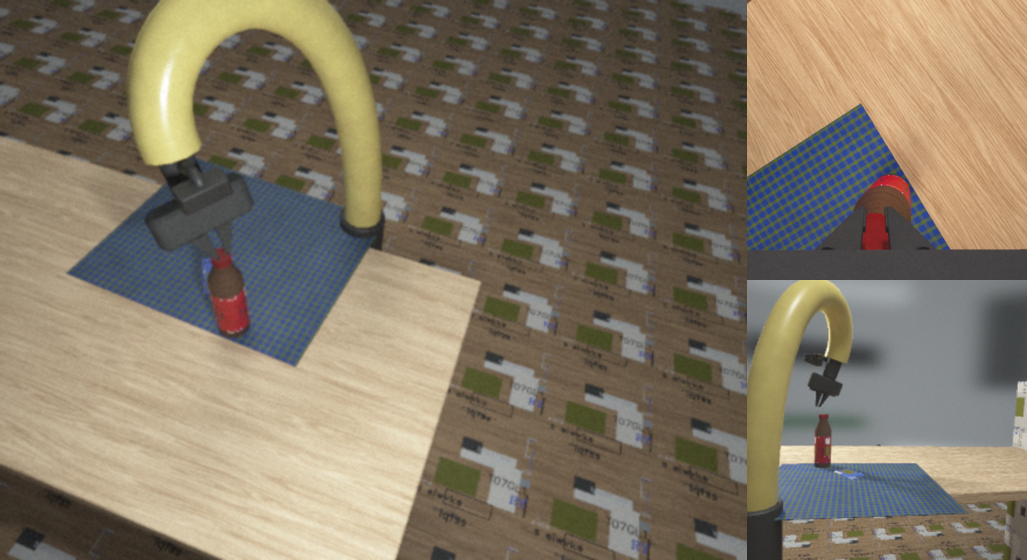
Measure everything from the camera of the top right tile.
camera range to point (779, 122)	344 millimeters.
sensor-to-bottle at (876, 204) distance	188 millimeters.
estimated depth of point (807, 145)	337 millimeters.
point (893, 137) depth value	327 millimeters.
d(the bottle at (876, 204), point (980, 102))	212 millimeters.
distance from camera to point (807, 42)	343 millimeters.
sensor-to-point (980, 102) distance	318 millimeters.
